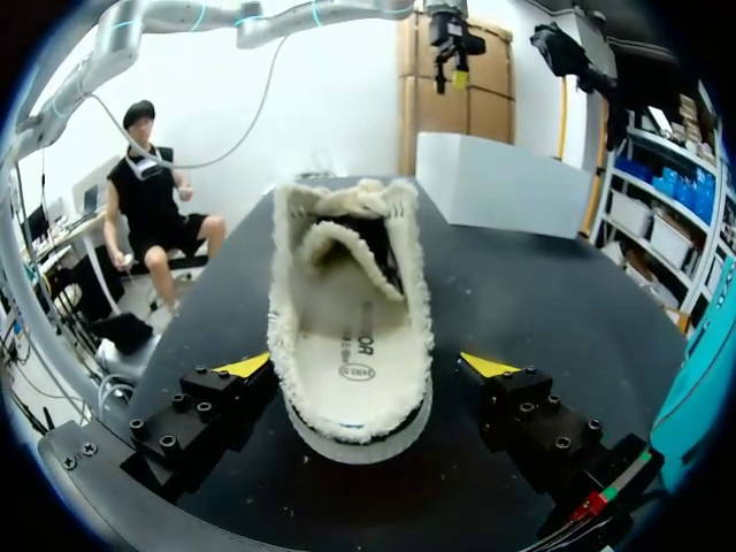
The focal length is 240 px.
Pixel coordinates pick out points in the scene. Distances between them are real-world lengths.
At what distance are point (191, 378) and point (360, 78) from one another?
64.06 inches

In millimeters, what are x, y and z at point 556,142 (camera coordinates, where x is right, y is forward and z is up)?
(1233, 1057, 855)

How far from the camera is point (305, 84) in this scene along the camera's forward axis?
1.128 metres

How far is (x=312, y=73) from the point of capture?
1.090m

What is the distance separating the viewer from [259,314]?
0.615ft

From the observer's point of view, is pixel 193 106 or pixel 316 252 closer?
pixel 316 252

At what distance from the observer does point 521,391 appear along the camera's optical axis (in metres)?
0.061

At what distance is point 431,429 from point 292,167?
159.5cm

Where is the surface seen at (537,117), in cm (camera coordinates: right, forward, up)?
(113.5, 107.6, 103.4)

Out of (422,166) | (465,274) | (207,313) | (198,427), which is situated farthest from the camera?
(422,166)

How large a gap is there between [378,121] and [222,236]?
116.0cm

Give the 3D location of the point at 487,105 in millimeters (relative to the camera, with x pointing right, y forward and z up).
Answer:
(759, 1139, 1065)

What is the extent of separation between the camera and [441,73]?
1.233 ft

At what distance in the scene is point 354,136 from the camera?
52.77 inches

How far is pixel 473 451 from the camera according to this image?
0.095 metres

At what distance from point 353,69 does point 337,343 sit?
1.605m

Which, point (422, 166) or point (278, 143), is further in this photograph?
point (278, 143)

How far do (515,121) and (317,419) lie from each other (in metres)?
1.858

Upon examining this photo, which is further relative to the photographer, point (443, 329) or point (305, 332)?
point (443, 329)

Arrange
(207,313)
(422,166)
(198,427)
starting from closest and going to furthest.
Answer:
(198,427) → (207,313) → (422,166)

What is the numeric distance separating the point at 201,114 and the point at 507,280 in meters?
1.907

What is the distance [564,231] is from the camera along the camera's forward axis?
348mm

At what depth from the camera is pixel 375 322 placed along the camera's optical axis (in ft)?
0.481
